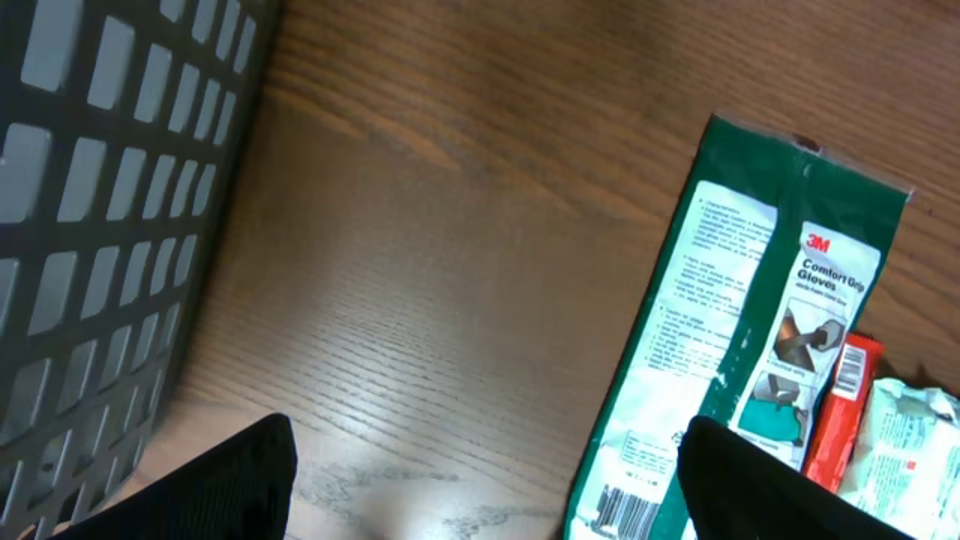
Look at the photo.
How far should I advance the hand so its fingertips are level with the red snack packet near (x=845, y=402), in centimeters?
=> 16.5
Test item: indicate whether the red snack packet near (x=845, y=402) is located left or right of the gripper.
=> right
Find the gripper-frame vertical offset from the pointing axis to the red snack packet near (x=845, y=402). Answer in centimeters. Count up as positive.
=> -13.6
